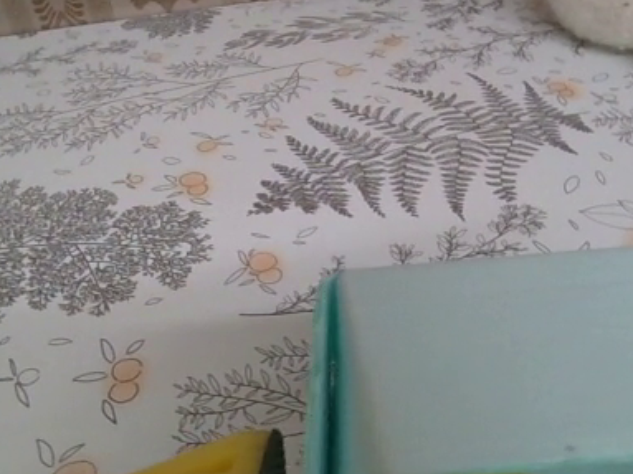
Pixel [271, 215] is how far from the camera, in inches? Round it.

Its depth is about 10 in.

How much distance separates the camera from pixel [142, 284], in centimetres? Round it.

It's 23 cm away.

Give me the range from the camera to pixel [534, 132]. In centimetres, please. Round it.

Roughly 29 cm.

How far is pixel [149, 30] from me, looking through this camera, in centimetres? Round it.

About 38 cm from the camera.

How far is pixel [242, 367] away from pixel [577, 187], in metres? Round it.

approx 0.15 m

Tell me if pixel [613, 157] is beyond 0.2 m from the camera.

yes

